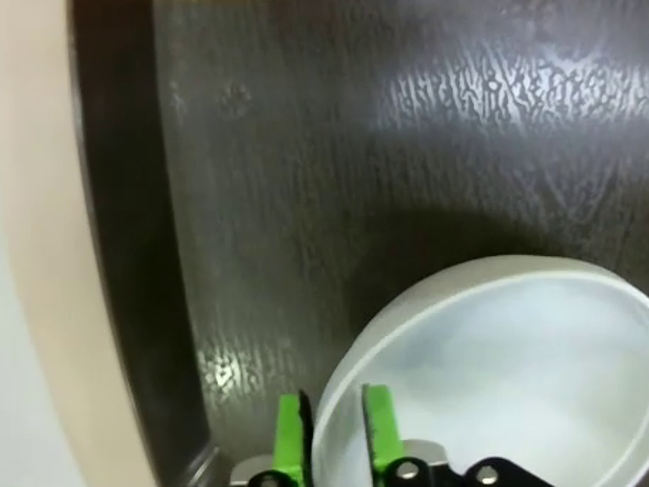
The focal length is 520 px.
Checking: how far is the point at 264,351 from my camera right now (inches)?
Looks like 7.5in.
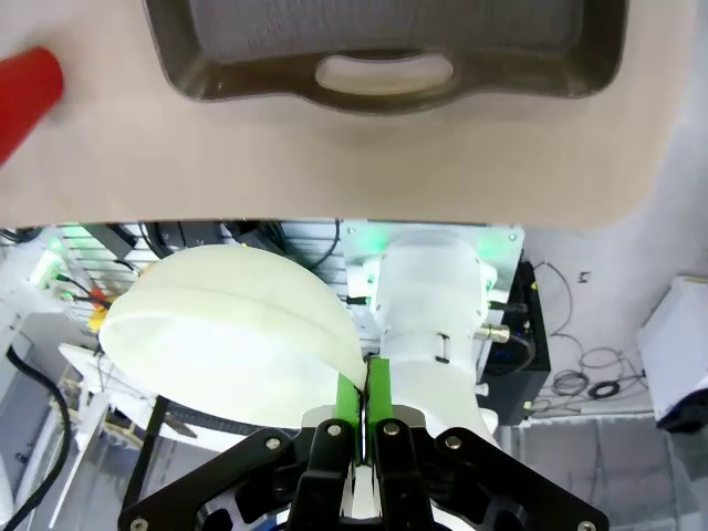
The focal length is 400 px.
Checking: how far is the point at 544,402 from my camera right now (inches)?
Looks like 92.1in.
